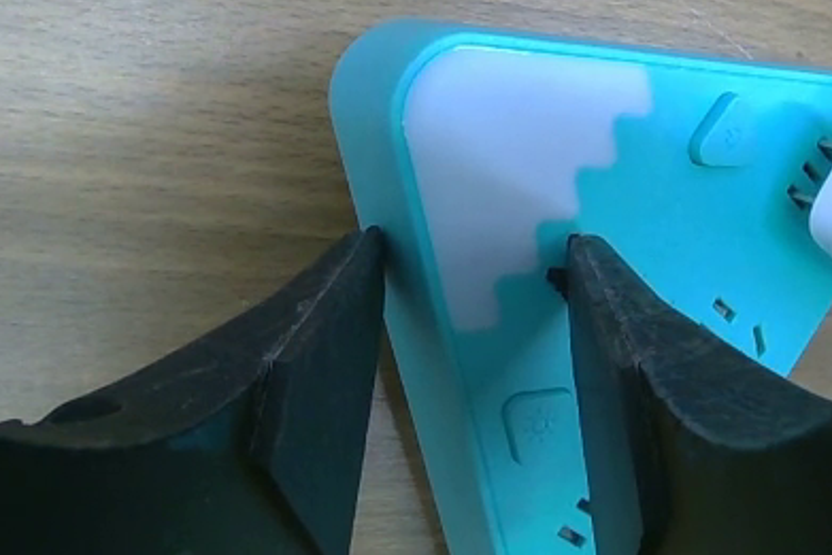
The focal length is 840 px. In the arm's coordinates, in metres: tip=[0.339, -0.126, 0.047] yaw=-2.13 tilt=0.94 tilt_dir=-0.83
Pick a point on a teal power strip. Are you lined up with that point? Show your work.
Teal power strip: at (490, 145)
Where the gripper would land if lowered vertically: (475, 249)
Gap right in the picture ≈ -0.001 m
Gap up in the picture ≈ 0.018 m
Picture right, in the arm's axes = (cos(yaw), sin(yaw)) = (cos(-2.13), sin(-2.13)) = (-0.531, -0.848)
Picture up, in the arm's axes = (-sin(yaw), cos(yaw)) = (0.848, -0.531)
Move = gap right × picture right + gap up × picture up = -0.001 × (-0.531, -0.848) + 0.018 × (0.848, -0.531) = (0.016, -0.009) m
New position = tip + move = (0.339, -0.126) + (0.016, -0.009) = (0.355, -0.135) m
Length of the move = √(0.016² + (-0.009)²) = 0.018 m
Lined up (within 0.02 m)? 0.018 < 0.02, so yes
